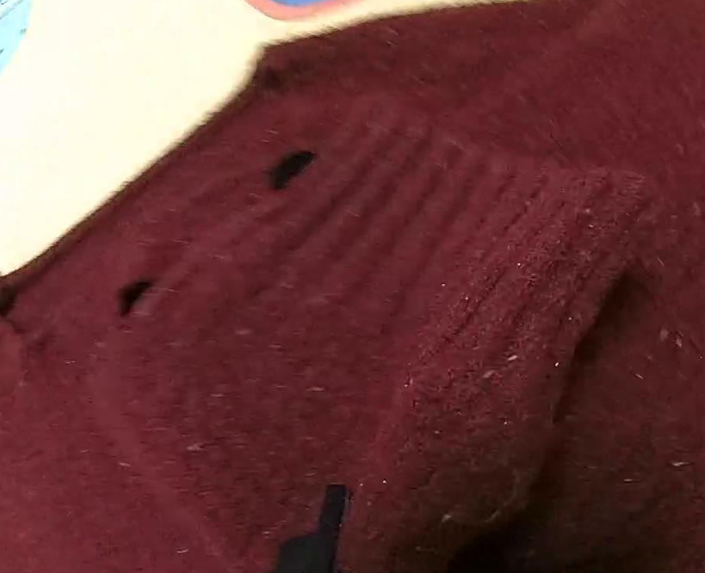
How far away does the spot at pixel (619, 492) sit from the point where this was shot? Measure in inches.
That's 3.3 inches.
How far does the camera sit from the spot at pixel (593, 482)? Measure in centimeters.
About 8.5 centimeters from the camera.
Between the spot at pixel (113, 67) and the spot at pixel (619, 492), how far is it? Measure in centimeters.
The distance is about 26.0 centimeters.
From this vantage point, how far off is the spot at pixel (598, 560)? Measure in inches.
Roughly 3.1 inches.
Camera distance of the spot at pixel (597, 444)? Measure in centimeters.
I'd estimate 8.8 centimeters.
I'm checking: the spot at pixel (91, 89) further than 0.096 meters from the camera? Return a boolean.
True
